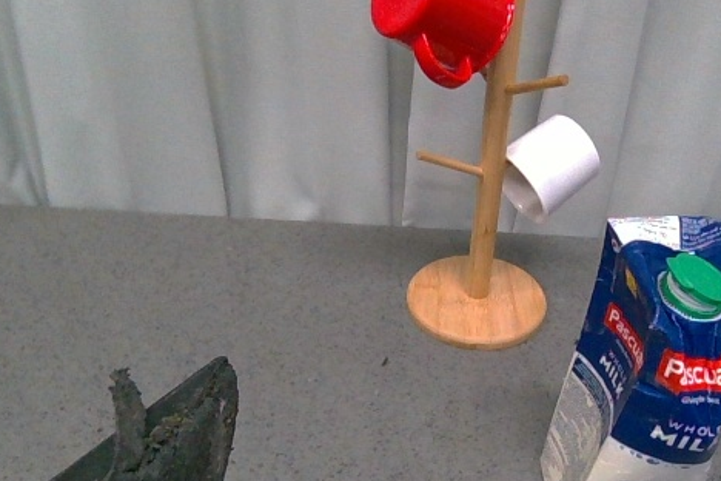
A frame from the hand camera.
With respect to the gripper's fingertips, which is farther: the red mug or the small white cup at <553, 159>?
small white cup

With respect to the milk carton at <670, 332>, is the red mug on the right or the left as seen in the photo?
left

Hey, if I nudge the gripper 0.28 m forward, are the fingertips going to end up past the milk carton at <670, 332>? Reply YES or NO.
YES

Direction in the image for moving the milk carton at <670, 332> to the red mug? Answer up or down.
up

